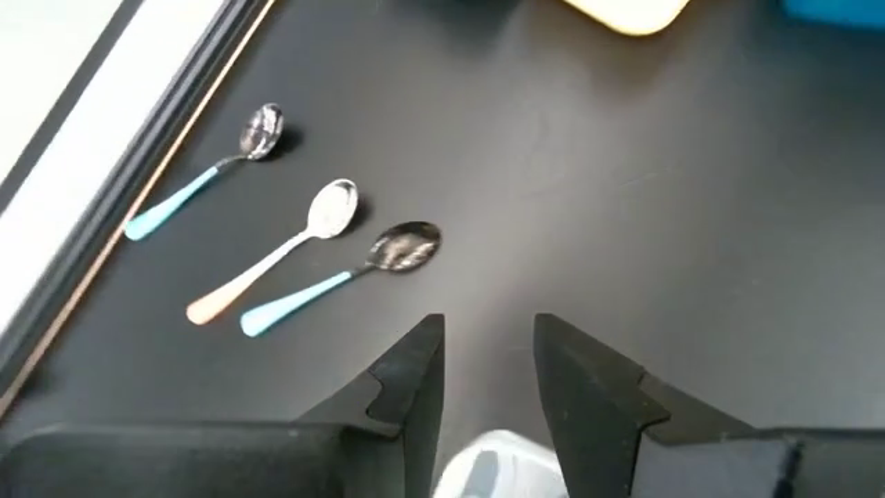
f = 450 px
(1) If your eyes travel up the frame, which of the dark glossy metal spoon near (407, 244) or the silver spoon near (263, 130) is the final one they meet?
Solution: the silver spoon
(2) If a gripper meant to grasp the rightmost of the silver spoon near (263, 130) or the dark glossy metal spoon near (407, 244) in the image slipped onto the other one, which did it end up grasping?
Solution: the silver spoon
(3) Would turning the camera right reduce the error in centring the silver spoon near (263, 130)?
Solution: no
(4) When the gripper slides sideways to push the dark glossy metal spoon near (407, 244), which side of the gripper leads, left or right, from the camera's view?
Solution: left
